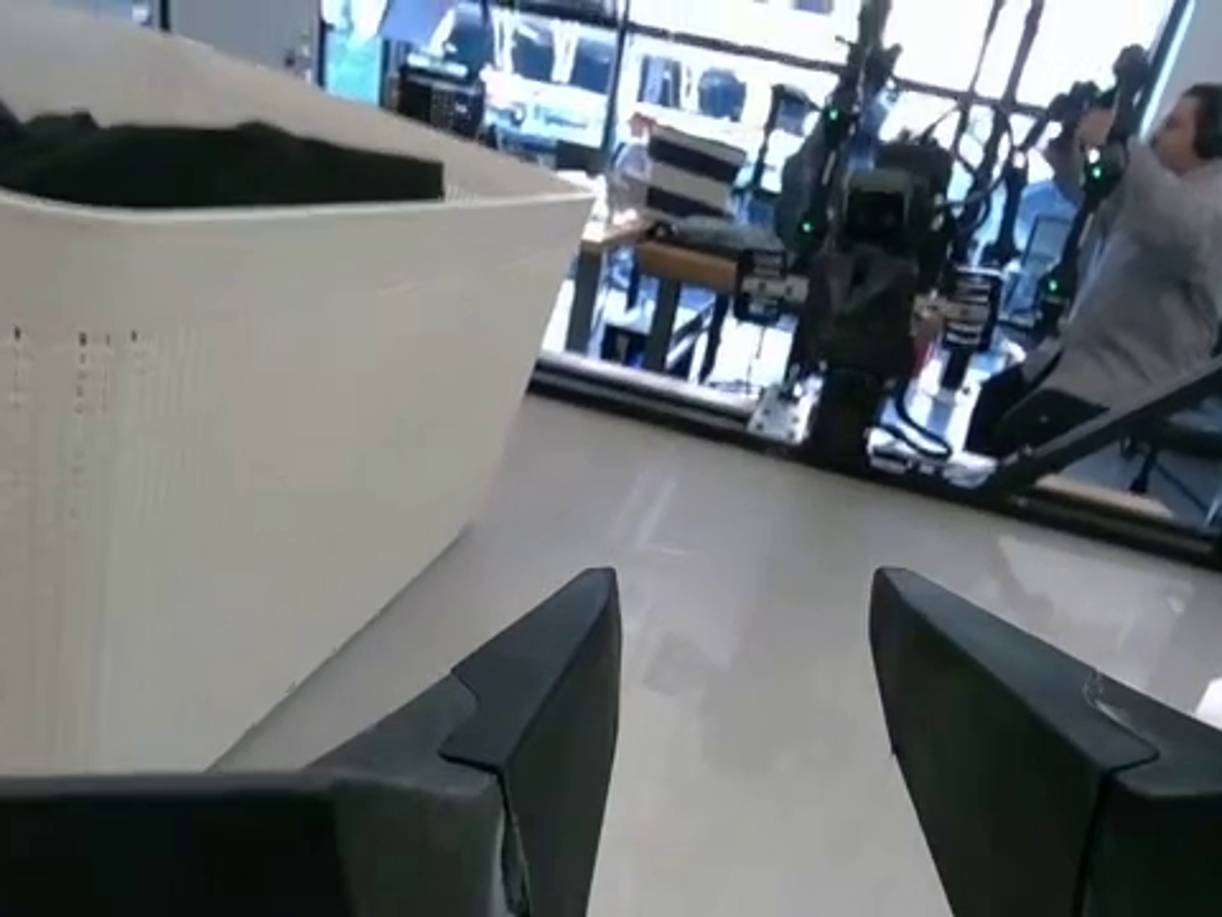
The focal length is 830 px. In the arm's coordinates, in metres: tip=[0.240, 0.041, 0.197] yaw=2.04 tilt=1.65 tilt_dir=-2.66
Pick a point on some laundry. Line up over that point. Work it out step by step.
Laundry: at (151, 156)
Going straight down, the gripper lands: below the image
Offset right in the image: about -0.269 m
Offset up in the image: about 0.310 m
Image right, in the arm's axes = (cos(yaw), sin(yaw)) = (cos(2.04), sin(2.04)) = (-0.452, 0.892)
Image up, in the arm's axes = (-sin(yaw), cos(yaw)) = (-0.892, -0.452)
Move = offset right * image right + offset up * image up = -0.269 * (-0.452, 0.892) + 0.310 * (-0.892, -0.452) = (-0.155, -0.380) m
Target = tip + move = (0.240, 0.041) + (-0.155, -0.380) = (0.085, -0.339) m
Length of the move = sqrt((-0.155)^2 + (-0.380)^2) = 0.410 m
Already lined up (within 0.02 m)? 0.410 >= 0.02, so no
